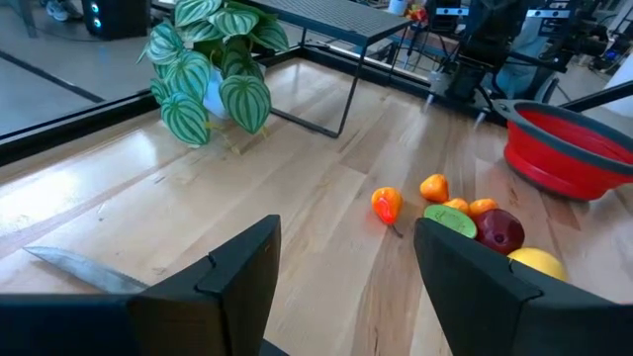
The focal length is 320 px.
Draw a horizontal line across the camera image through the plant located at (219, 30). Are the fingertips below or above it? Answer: Below.
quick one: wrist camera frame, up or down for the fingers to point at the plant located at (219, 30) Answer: Up.
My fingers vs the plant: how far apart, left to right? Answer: 12.0 centimetres to the left.
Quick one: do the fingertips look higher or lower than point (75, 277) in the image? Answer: Higher.
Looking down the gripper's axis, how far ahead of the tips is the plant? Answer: 28.4 centimetres.
